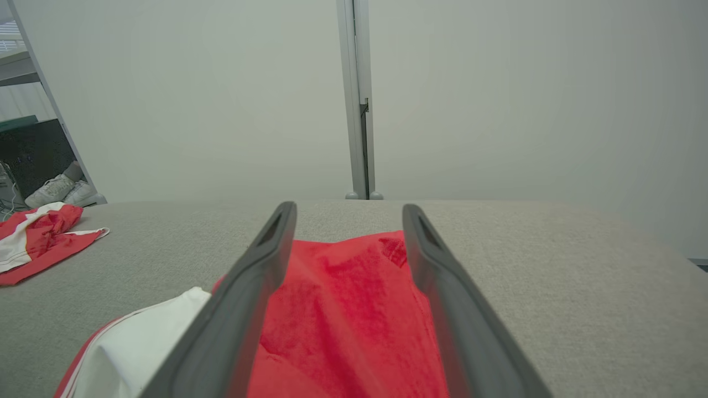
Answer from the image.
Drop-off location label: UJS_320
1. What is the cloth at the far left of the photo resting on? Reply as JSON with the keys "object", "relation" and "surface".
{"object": "red and white cloth", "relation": "on", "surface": "grey table-like surface"}
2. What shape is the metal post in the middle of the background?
It is long, straight and narrow.
3. So how far away from us is the spot at pixel (173, 198) in this picture in cm? Just the number.
92.0
4. Is the red garment at (343, 298) farther from the camera than the spot at pixel (426, 78), or is it the other way around?
spot at pixel (426, 78)
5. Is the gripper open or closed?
It is open.
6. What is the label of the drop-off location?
UJS_320
7. Of the spot at pixel (341, 73) and the spot at pixel (369, 244), which sits deeper in the scene?
spot at pixel (341, 73)
